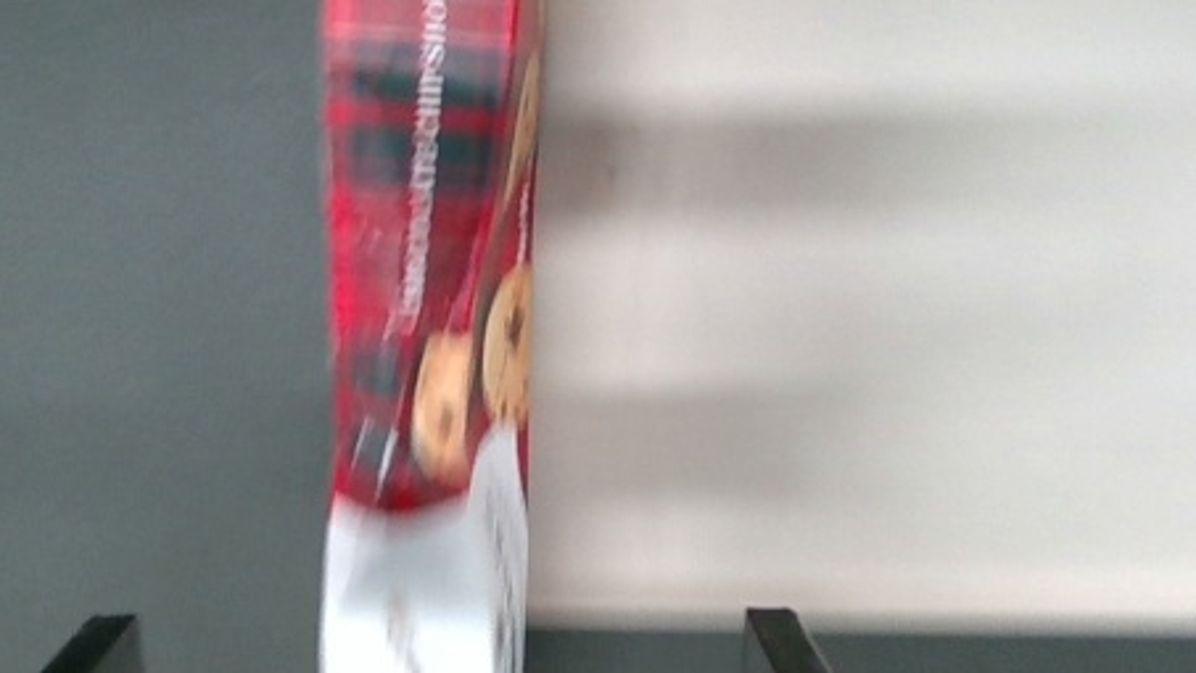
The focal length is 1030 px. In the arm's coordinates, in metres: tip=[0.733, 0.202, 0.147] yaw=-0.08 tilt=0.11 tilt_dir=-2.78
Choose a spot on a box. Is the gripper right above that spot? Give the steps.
Box: at (431, 304)
Going straight down, the gripper lands at: (467, 512)
Error right in the image ~ -0.006 m
Error up in the image ~ 0.043 m
Image right, in the arm's axes = (cos(yaw), sin(yaw)) = (cos(-0.08), sin(-0.08)) = (0.997, -0.080)
Image up, in the arm's axes = (-sin(yaw), cos(yaw)) = (0.080, 0.997)
Move = error right * image right + error up * image up = -0.006 * (0.997, -0.080) + 0.043 * (0.080, 0.997) = (-0.003, 0.043) m
New position = tip + move = (0.733, 0.202) + (-0.003, 0.043) = (0.730, 0.245) m
Distance to move = sqrt((-0.003)**2 + 0.043**2) = 0.043 m
Lined up (within 0.02 m)? 0.043 >= 0.02, so no
